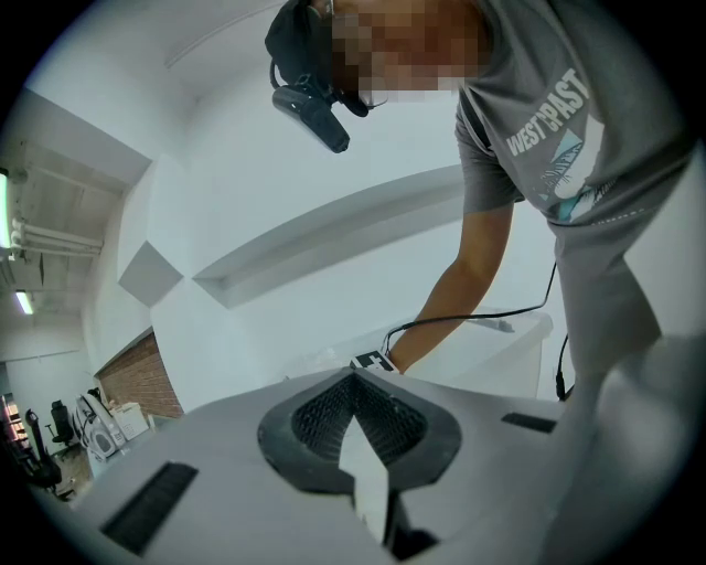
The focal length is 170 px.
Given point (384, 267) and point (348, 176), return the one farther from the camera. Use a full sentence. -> Between point (384, 267) and point (348, 176), the greater distance from the camera belongs to point (384, 267).
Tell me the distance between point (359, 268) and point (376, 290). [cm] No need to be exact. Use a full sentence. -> The straight-line distance between point (359, 268) and point (376, 290) is 10 cm.
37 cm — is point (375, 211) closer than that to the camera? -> No
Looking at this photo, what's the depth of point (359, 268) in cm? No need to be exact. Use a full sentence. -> From the lens, point (359, 268) is about 59 cm away.
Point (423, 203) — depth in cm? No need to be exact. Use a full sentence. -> From the viewpoint of this photo, point (423, 203) is 58 cm away.
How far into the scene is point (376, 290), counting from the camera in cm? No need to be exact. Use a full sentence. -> The camera sees point (376, 290) at a depth of 59 cm.
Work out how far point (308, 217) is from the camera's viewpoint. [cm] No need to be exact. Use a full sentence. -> The depth at point (308, 217) is 49 cm.
